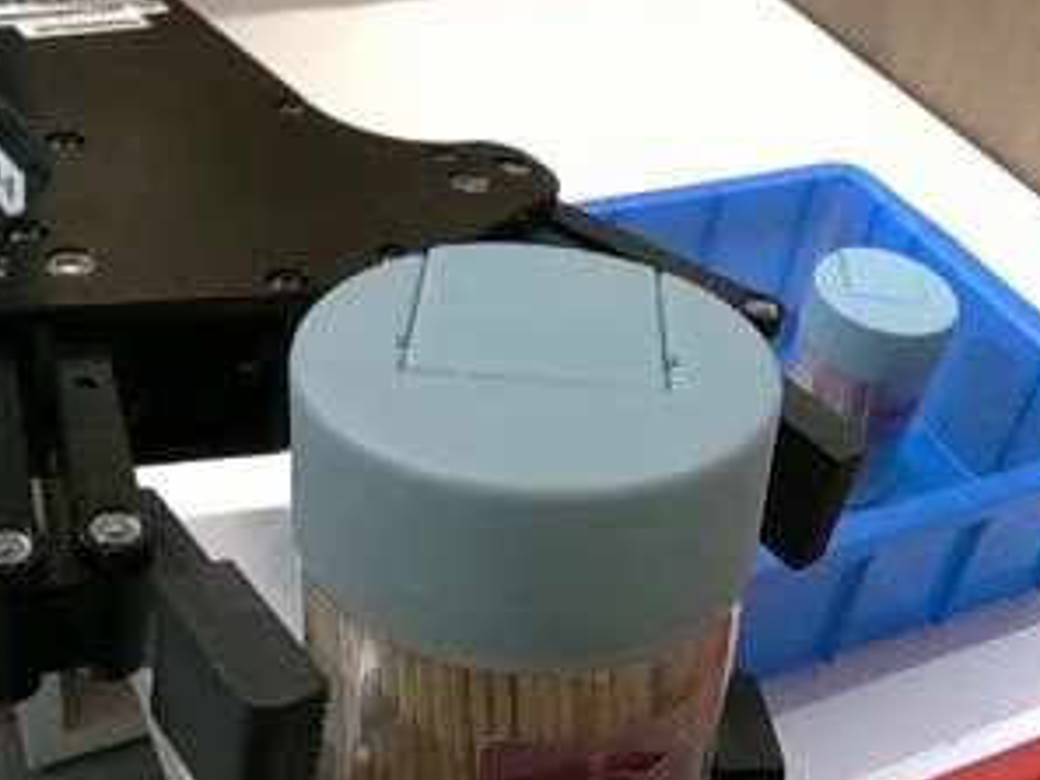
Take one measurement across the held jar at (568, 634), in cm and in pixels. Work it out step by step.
True size ≈ 3.6 cm
Edge pixels: (306, 634), (737, 634)
Size in pixels = 737 - 306 = 431 px
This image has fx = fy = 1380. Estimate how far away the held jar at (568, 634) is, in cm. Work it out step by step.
Distance from the camera = focal length * true size / size in pixels = 1380 * 3.6 / 431 = 11.5 cm
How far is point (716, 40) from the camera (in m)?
0.79
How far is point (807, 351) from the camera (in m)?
0.47
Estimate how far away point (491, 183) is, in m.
0.19
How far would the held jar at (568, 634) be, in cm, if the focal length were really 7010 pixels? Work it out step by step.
Distance from the camera = focal length * true size / size in pixels = 7010 * 3.6 / 431 = 58.6 cm
